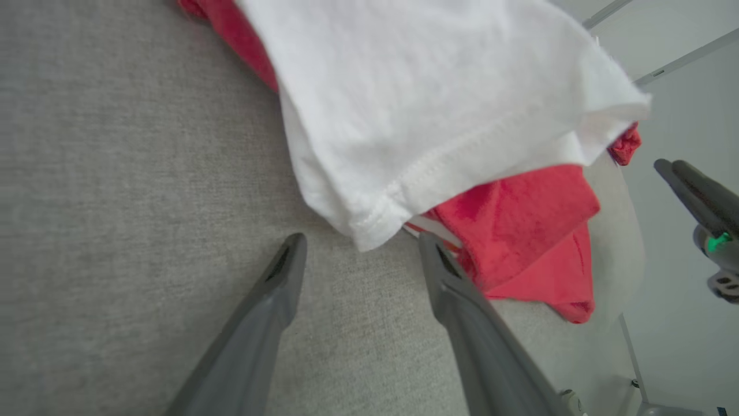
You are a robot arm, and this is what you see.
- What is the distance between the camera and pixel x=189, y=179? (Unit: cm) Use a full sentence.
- Pixel x=189, y=179 appears at a camera distance of 9.6 centimeters.
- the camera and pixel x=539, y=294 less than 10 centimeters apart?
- No
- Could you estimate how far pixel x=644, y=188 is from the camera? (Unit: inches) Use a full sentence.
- Relative to the camera, pixel x=644, y=188 sits at a depth of 39.8 inches.
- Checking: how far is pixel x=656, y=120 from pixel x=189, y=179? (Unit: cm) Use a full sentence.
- The segment joining pixel x=656, y=120 and pixel x=189, y=179 has a length of 139.2 centimeters.
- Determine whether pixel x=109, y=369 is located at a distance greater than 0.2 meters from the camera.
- No
